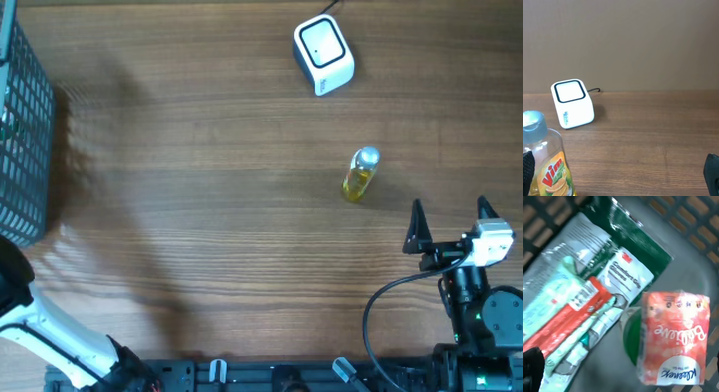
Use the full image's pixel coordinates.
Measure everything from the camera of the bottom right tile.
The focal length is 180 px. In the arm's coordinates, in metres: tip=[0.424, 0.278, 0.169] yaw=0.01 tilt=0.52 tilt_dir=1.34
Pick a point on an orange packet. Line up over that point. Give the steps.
Orange packet: pixel (674, 334)
Going straight down, the gripper lands at: (615, 324)
Offset right in the picture: about 0.041 m
Offset up in the picture: about 0.006 m (measured in the arm's xy plane; from this camera angle, the point appears below the landing spot)
Picture right, in the arm's axes = (cos(yaw), sin(yaw)) = (cos(0.01), sin(0.01)) = (1.000, 0.010)
Picture up, in the arm's axes = (-sin(yaw), cos(yaw)) = (-0.010, 1.000)
Move = offset right * picture right + offset up * picture up = 0.041 * (1.000, 0.010) + 0.006 * (-0.010, 1.000) = (0.041, 0.006) m
Goal = tip + move = (0.424, 0.278) + (0.041, 0.006) = (0.465, 0.284) m
Distance to move = sqrt(0.041^2 + 0.006^2) = 0.041 m
Lined up before the move (within 0.02 m)? 0.041 >= 0.02, so no
